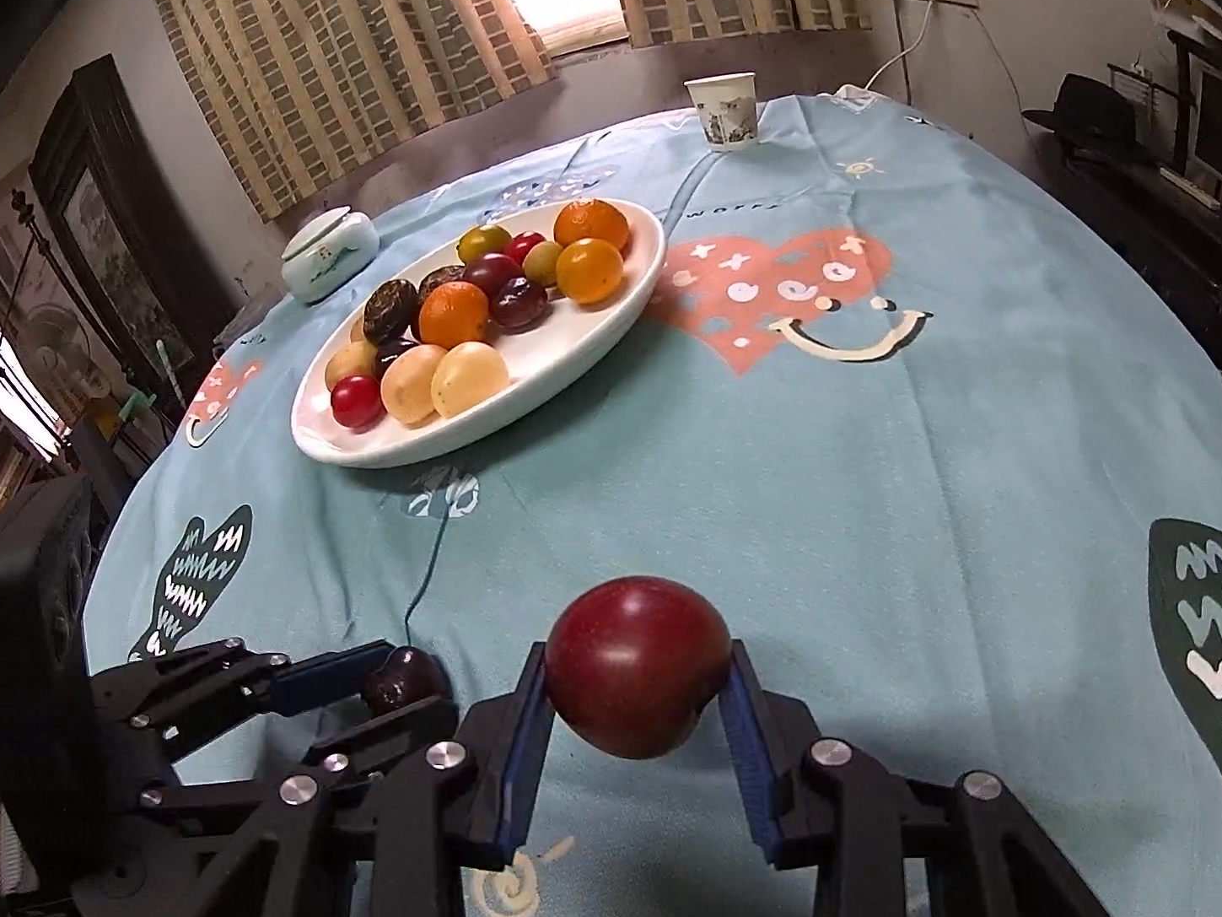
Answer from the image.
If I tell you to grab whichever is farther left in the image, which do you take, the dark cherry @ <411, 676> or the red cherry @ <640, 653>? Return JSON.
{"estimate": "the dark cherry"}
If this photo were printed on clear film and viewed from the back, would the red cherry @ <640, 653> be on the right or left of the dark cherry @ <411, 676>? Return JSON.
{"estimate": "left"}
